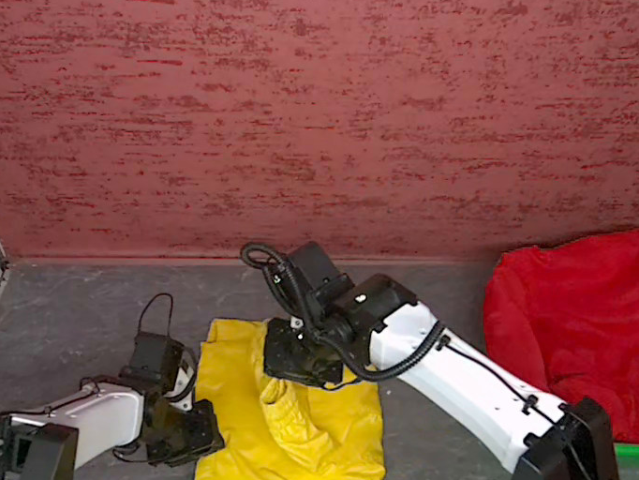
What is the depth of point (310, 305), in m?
0.71
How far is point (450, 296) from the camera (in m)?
1.20
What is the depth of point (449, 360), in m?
0.61
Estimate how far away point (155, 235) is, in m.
1.23
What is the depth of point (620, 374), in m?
1.03
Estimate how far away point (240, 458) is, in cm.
96.4
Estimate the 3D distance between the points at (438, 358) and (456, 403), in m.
0.04
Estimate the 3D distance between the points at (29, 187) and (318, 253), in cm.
64.5
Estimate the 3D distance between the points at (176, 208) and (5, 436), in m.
0.69
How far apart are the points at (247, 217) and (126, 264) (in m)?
0.24
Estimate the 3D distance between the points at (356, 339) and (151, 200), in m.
0.62
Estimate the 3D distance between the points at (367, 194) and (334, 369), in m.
0.42
